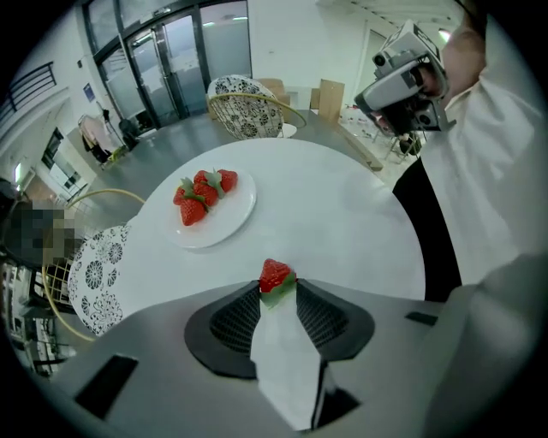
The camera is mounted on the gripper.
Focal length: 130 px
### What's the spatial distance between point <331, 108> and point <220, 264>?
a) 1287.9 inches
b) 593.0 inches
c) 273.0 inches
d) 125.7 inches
d

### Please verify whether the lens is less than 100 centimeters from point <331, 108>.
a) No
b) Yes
a

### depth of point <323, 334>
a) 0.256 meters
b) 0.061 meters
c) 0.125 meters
b

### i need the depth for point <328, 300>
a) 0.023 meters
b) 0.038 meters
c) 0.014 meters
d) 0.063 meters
d

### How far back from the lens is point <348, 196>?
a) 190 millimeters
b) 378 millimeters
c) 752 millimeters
a

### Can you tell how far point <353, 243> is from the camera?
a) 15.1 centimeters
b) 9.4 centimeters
a

